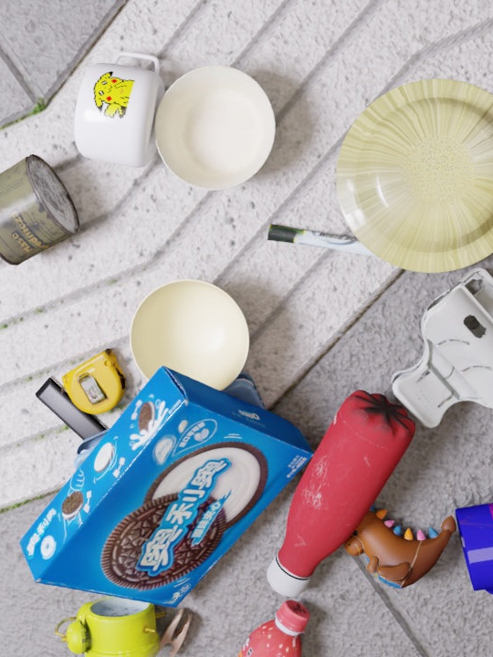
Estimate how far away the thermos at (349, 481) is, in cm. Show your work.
Edges: (391, 401), (279, 594)
Physical size parallel to the image plane ≈ 22.4 cm
Size in the image = √((391 − 279)² + (594 − 401)²) = 223 px
Focal length ≈ 840 px
Depth = focal length × physical size ÷ size in the image = 840 × 22.4 ÷ 223 = 84.4 cm
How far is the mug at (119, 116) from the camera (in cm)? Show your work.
Edges: (120, 52), (120, 165)
Physical size parallel to the image plane ≈ 11.0 cm
Size in the image = 165 − 52 = 113 px
Depth = focal length × physical size ÷ size in the image = 840 × 11.0 ÷ 113 = 81.8 cm
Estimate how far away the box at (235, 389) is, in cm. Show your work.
Edges: (78, 447), (258, 389)
Physical size parallel to the image plane ≈ 19.6 cm
Size in the image = √((258 − 78)² + (447 − 389)²) = 189 px
Depth = focal length × physical size ÷ size in the image = 840 × 19.6 ÷ 189 = 87.1 cm
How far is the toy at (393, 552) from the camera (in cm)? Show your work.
Edges: (344, 544), (447, 543)
Physical size parallel to the image plane ≈ 10.5 cm
Size in the image = √((447 − 344)² + (544 − 543)²) = 103 px
Depth = focal length × physical size ÷ size in the image = 840 × 10.5 ÷ 103 = 85.6 cm
